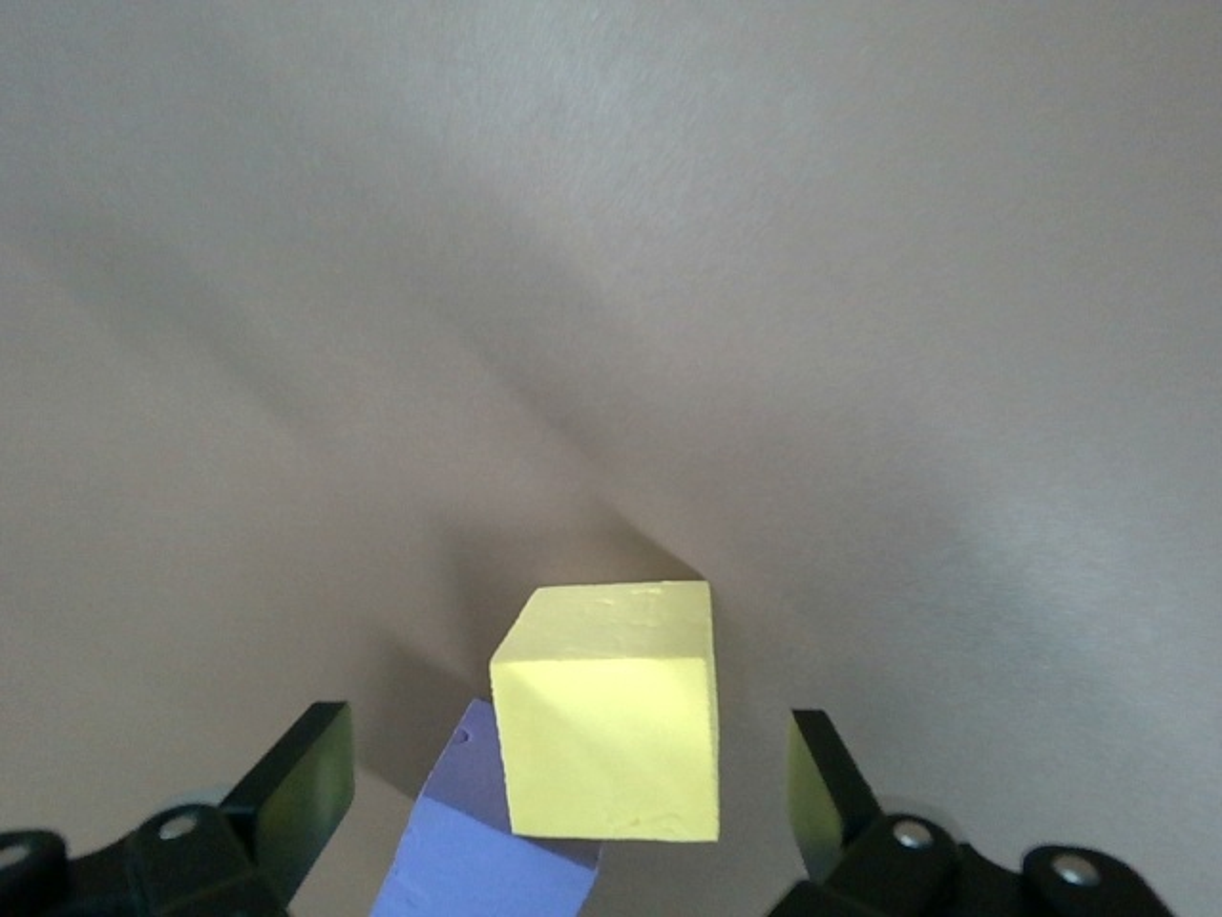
For a 1 inch opening, is the yellow block located at (604, 679) narrow enough? (Y/N) Answer: N
distance camera the purple block located at (461, 864)
Give it in inches. Round it. Answer: about 9 inches
